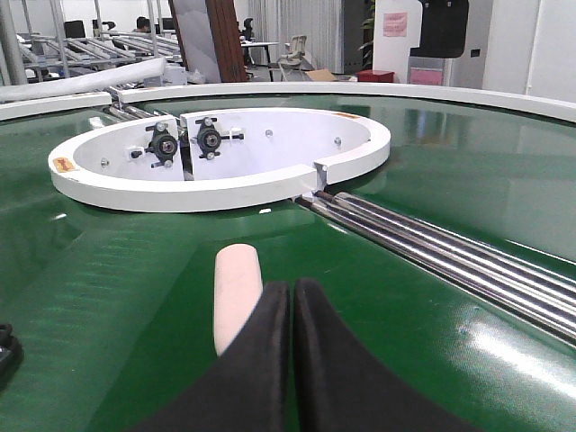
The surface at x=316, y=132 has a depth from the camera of 43.1 inches.
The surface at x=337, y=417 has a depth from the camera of 2.4 inches.
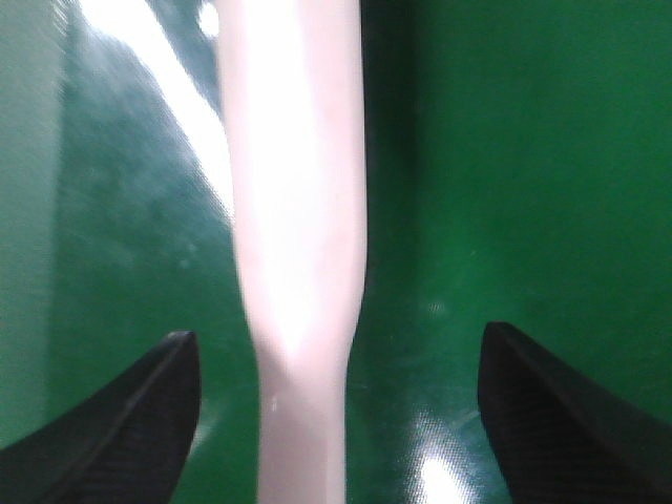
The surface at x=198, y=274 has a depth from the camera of 8.2 inches.
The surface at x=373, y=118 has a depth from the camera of 7.8 inches.
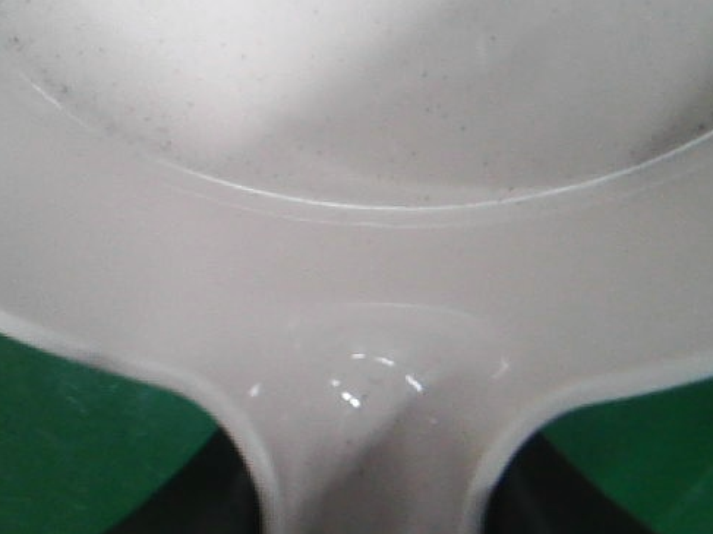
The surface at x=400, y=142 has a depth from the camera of 5.6 inches.
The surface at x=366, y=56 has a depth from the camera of 5.4 inches.
